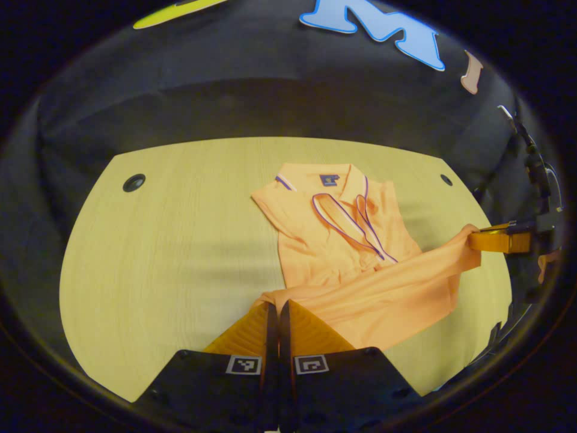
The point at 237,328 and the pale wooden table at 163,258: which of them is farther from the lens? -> Between the point at 237,328 and the pale wooden table at 163,258, the one lying at greater depth is the pale wooden table at 163,258.
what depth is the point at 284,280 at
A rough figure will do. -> From where the picture was taken, the point at 284,280 is about 24 centimeters away.
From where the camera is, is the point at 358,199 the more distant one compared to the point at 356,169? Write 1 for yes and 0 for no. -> 0
